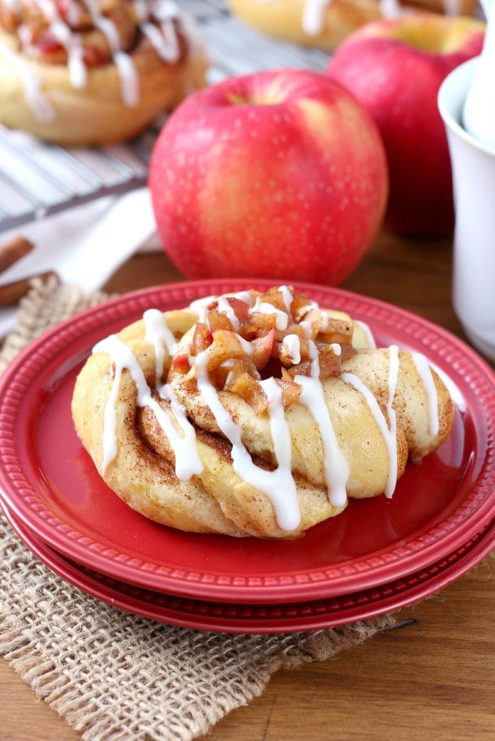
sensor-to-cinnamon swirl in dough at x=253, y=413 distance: 15 in.
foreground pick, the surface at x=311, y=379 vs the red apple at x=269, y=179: The surface at x=311, y=379.
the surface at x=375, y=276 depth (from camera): 21 in.
